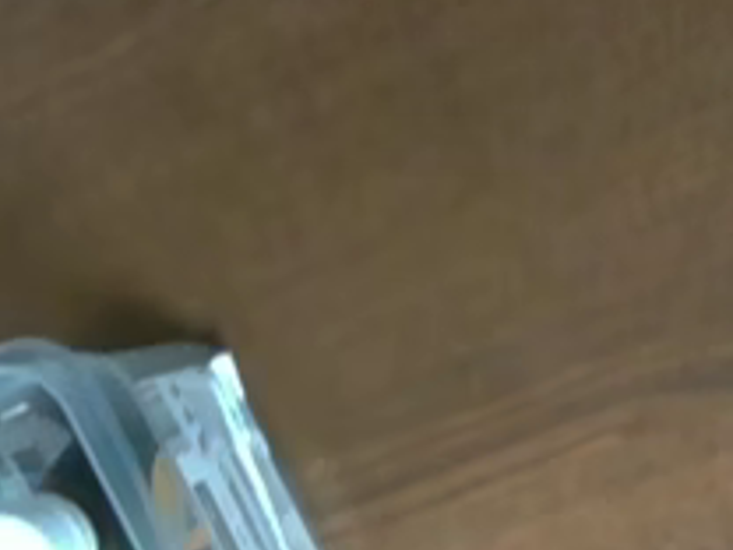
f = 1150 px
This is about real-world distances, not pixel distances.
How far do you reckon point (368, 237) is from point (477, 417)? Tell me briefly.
Around 6.9 cm.

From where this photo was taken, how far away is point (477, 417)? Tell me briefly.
37.8 cm from the camera.

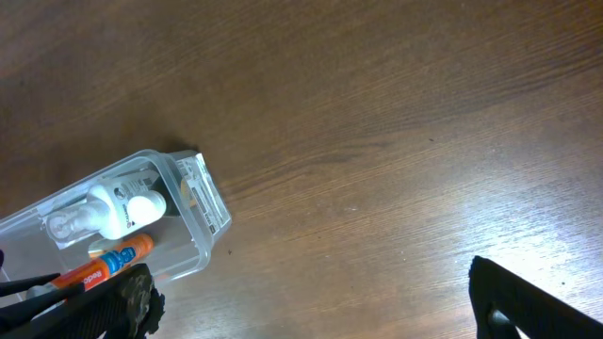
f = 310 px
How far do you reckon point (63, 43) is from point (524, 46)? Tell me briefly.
Around 54.5 cm.

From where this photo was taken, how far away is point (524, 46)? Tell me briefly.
30.9 cm from the camera.

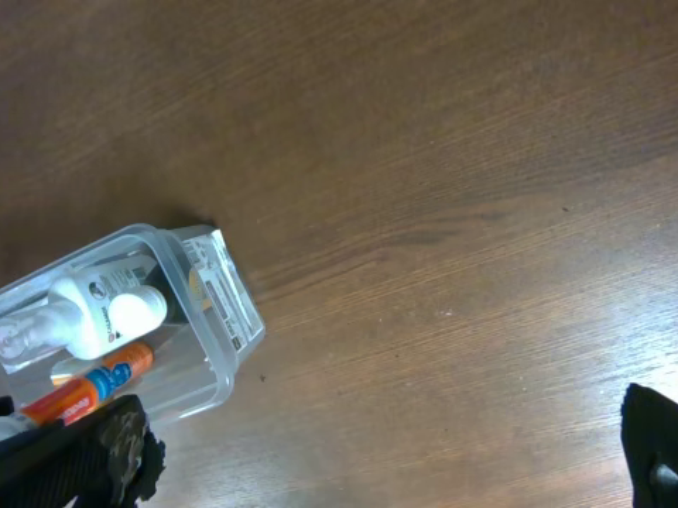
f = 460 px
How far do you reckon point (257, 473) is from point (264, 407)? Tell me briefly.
Around 7.2 cm.

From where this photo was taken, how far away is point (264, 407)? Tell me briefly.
42.5 cm from the camera.

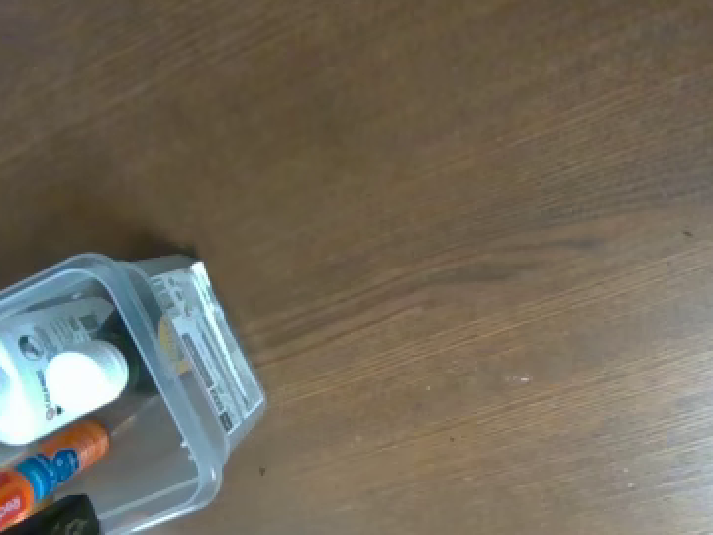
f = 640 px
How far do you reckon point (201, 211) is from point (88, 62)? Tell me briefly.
Around 10.9 cm.

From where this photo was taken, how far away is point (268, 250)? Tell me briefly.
38.8 cm from the camera.

